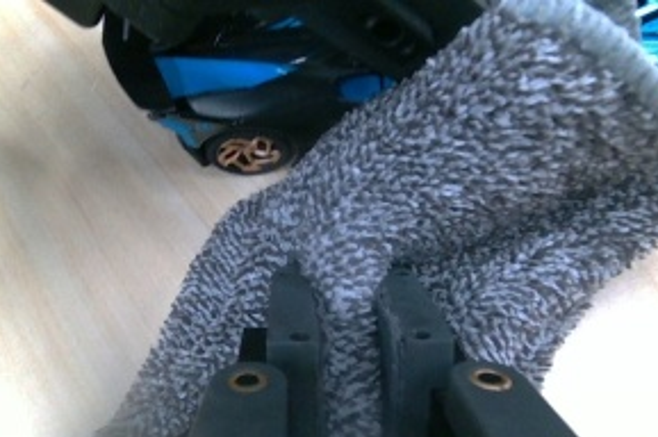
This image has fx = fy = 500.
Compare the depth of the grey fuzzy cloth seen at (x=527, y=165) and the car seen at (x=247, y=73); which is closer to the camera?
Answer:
grey fuzzy cloth
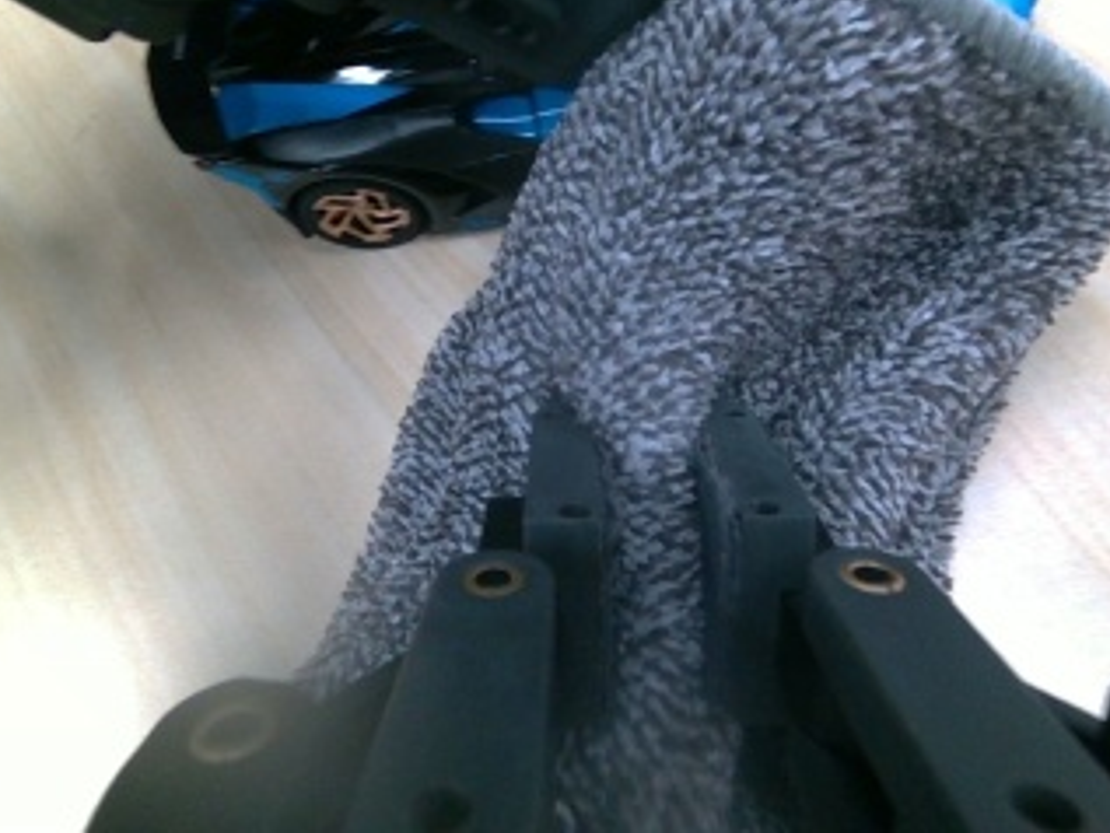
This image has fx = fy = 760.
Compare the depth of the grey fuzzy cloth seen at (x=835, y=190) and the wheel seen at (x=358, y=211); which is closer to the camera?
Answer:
grey fuzzy cloth
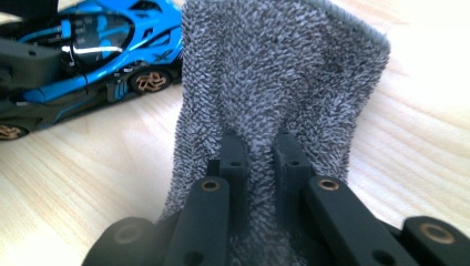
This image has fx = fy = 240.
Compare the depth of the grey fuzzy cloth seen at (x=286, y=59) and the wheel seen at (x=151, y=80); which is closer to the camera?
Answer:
grey fuzzy cloth
